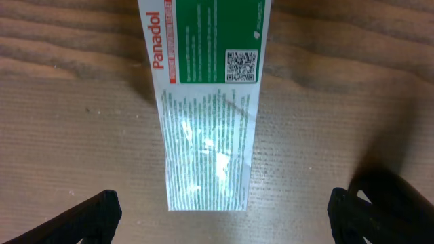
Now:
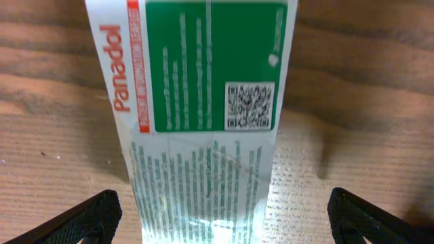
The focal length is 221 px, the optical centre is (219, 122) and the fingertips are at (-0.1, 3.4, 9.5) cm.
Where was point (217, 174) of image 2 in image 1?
[220, 113]
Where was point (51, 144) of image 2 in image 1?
[94, 102]
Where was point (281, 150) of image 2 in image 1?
[267, 107]
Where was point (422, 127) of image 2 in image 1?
[371, 89]
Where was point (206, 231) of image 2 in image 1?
[212, 156]
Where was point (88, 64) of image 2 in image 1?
[124, 39]
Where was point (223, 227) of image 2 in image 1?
[223, 153]
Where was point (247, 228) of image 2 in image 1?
[240, 156]
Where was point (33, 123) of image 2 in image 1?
[81, 86]
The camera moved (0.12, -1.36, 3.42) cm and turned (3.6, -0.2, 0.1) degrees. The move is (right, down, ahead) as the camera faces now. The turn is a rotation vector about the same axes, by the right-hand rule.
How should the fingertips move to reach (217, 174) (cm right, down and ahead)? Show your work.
Same point in image 1: (220, 113)
Lens distortion: small
With the camera's turn undone = (220, 113) rotated by (-3.6, 0.2, -0.1) degrees = (221, 127)
Shift in y = 127 − 174 = -47 px
Pixels from centre = 127 − 122 = 5 px
Depth = (focal length × move down − pixels from centre × move ahead) / shift = (221 × (-1.36) − 5 × 3.42) / (-47) = (-300.56 − 17.1) / (-47) = -317.66 / (-47) = 6.8 cm
Right of the camera = (x − centre x) × depth / focal length = (217 − 219) × 6.8 / 221 = -0.1 cm
Down from the camera = (y − centre y) × depth / focal length = (174 − 122) × 6.8 / 221 = 1.6 cm
Offset = (right, down, depth) − fingertips = (-0.1, 1.6, 6.8) − (-0.1, 3.4, 9.5) = (0.0, -1.8, -2.7) cm
Is that point where the fingertips would close? no
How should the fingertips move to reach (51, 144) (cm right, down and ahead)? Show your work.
Same point in image 1: (94, 102)
Lens distortion: small
With the camera's turn undone = (94, 102) rotated by (-3.6, 0.2, -0.1) degrees = (95, 116)
Shift in x = 95 − 51 = 44 px
Pixels from centre = 95 − 219 = -124 px
Depth = (focal length × move right − pixels from centre × move ahead) / shift = (221 × 0.12 − (-124) × 3.42) / 44 = (26.52 − (-424.08)) / 44 = 450.6 / 44 = 10.2 cm
Right of the camera = (x − centre x) × depth / focal length = (51 − 219) × 10.2 / 221 = -7.8 cm
Down from the camera = (y − centre y) × depth / focal length = (144 − 122) × 10.2 / 221 = 1.0 cm
Offset = (right, down, depth) − fingertips = (-7.8, 1.0, 10.2) − (-0.1, 3.4, 9.5) = (-7.7, -2.4, 0.7) cm
Is that point where the fingertips would close? no
